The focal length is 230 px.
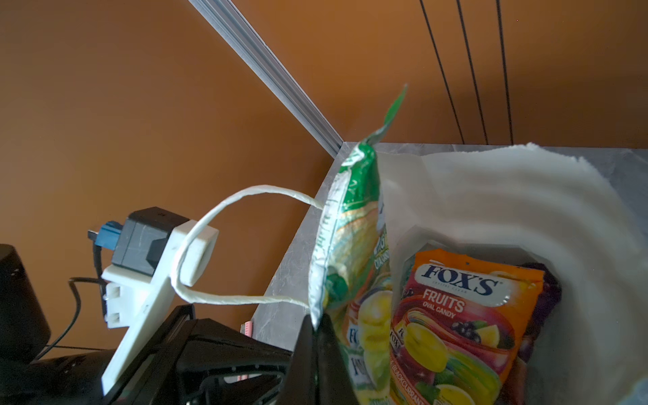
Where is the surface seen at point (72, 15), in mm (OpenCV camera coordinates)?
(-363, -253, 337)

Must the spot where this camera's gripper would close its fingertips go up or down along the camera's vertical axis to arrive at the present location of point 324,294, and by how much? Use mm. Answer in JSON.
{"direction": "up", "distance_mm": 17}

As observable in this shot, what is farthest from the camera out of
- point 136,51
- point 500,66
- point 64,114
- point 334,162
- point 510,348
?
point 334,162

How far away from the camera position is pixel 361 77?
426 mm

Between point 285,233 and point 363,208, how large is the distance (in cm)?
55.6

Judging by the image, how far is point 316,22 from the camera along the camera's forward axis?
1.225 feet

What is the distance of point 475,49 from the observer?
0.29 metres

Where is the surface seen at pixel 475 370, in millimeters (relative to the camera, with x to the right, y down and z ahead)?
(139, 142, 198)

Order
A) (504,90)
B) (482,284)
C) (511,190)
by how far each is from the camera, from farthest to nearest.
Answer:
(504,90) → (482,284) → (511,190)

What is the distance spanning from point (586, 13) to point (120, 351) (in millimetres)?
450

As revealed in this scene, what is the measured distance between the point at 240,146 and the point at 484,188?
47.4 cm

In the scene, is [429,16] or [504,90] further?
[504,90]

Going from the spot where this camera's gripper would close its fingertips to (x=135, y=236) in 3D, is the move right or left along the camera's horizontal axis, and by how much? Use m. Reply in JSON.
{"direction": "left", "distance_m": 0.102}

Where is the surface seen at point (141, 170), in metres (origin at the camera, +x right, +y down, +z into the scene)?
(-0.324, -0.044, 0.421)

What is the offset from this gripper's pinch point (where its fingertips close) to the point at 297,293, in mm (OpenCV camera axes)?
(-44, 159, 433)

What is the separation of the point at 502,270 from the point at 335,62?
397mm

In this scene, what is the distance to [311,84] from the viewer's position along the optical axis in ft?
1.72

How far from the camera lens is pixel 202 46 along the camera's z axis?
1.463ft

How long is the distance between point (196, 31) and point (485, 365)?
0.62 meters

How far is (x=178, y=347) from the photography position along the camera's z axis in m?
0.15

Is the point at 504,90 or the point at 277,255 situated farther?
the point at 277,255

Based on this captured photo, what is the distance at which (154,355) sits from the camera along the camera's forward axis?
0.462 ft

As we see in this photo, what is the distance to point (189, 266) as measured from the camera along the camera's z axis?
134 mm

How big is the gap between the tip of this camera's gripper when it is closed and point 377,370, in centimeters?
3.8

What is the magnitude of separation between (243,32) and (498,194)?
0.51m

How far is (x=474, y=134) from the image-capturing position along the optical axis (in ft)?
1.34

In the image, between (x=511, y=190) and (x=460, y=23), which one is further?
(x=460, y=23)
